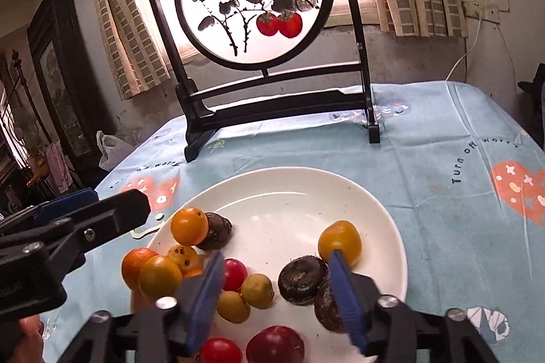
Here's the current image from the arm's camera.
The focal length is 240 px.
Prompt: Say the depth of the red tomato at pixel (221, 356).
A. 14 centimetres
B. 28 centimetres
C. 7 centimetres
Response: A. 14 centimetres

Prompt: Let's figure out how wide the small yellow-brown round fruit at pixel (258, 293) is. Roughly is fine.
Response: 3 centimetres

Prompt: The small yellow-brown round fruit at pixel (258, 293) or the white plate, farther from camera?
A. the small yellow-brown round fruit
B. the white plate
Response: B. the white plate

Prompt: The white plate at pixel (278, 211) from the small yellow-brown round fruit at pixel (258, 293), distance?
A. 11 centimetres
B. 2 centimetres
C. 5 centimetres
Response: A. 11 centimetres

